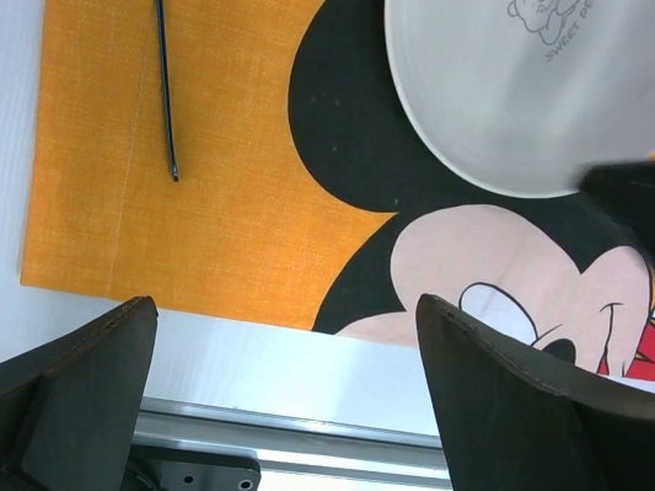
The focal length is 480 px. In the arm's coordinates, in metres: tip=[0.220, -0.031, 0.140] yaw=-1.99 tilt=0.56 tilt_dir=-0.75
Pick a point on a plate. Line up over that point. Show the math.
Plate: at (527, 55)
Going straight down, the gripper lands at: (242, 205)
Error right in the picture ≈ 0.157 m
Error up in the picture ≈ 0.075 m
Picture right, in the arm's axes = (cos(yaw), sin(yaw)) = (cos(-1.99), sin(-1.99)) = (-0.407, -0.913)
Picture up, in the arm's axes = (-sin(yaw), cos(yaw)) = (0.913, -0.407)
Move = error right × picture right + error up × picture up = 0.157 × (-0.407, -0.913) + 0.075 × (0.913, -0.407) = (0.005, -0.174) m
Target = tip + move = (0.220, -0.031) + (0.005, -0.174) = (0.225, -0.205) m
Distance to move = √(0.005² + (-0.174)²) = 0.174 m
Lined up before the move (within 0.02 m)? 0.174 ≥ 0.02, so no
